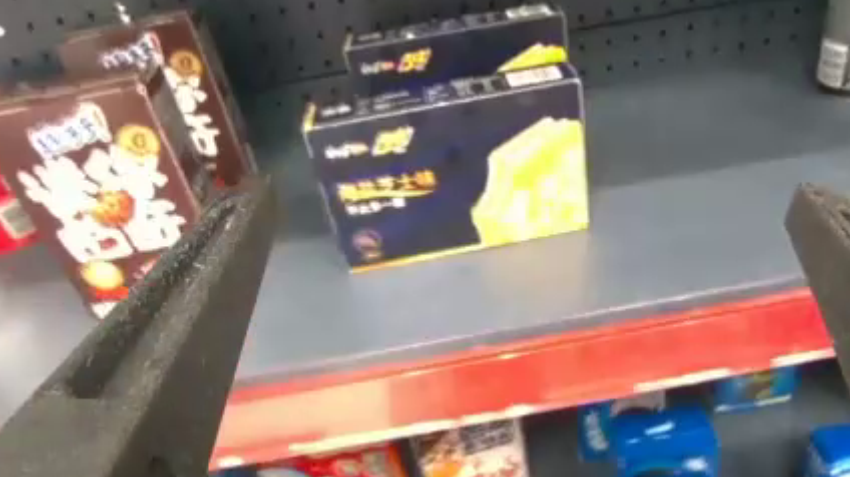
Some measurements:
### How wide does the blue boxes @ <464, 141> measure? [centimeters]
10.1 cm

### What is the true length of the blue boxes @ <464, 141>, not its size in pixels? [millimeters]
153 mm

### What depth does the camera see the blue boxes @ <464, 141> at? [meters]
0.364 m

